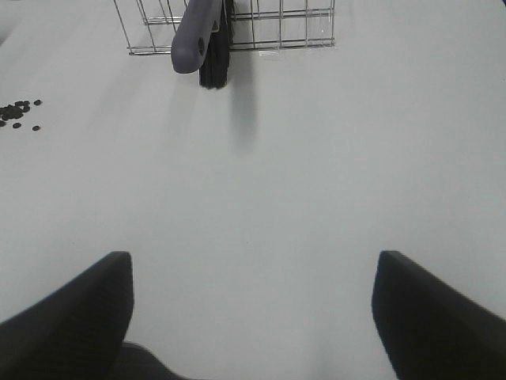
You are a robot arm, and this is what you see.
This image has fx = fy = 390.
horizontal and vertical fingertip correction for the brush at 201,39: 4 centimeters left; 6 centimeters up.
the brush at 201,39 forward offset from the jaw tips along the gripper's axis: 28 centimeters.
